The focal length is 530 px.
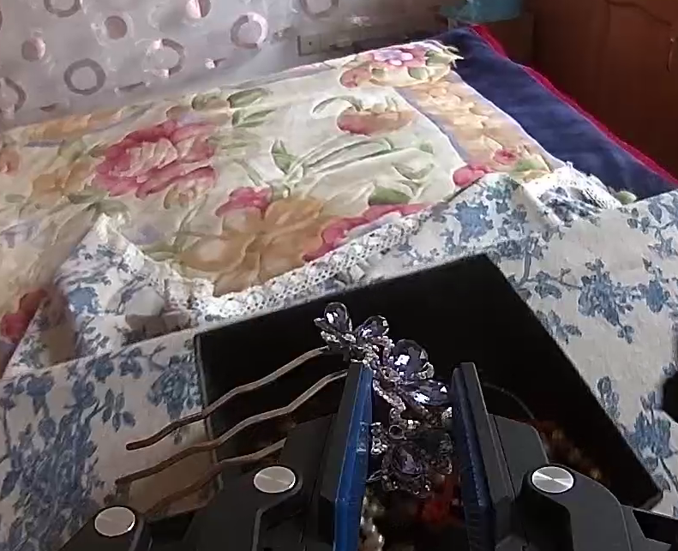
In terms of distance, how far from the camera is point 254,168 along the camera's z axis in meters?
0.955

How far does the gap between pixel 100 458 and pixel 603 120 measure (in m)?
1.717

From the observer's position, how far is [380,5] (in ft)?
6.249

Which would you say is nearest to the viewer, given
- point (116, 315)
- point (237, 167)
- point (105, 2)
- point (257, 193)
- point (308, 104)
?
point (116, 315)

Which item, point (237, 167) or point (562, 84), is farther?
point (562, 84)

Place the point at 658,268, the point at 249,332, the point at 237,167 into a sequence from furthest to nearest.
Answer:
the point at 237,167
the point at 658,268
the point at 249,332

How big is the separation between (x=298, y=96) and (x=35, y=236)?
657 millimetres

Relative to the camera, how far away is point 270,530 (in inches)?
2.95

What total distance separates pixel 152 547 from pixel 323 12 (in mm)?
2102

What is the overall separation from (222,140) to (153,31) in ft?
3.332

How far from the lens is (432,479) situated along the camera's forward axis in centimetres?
12.2

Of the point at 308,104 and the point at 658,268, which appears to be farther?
the point at 308,104

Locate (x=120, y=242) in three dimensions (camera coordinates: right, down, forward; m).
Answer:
(-0.353, -0.048, 0.798)

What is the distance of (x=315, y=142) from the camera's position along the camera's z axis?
1.014 meters

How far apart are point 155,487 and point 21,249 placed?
0.801 metres

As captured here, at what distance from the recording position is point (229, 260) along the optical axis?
29.58 inches

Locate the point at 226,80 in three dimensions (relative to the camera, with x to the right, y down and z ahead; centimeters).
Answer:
(-45.7, -75.4, 194.3)

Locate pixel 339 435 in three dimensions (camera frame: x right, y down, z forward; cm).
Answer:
(0.0, 3.0, 9.6)

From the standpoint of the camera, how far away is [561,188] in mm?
802

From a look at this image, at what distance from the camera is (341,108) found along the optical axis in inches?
43.75

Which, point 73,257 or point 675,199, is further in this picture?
point 73,257

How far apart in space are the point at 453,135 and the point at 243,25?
124.1cm

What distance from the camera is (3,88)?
162.2cm
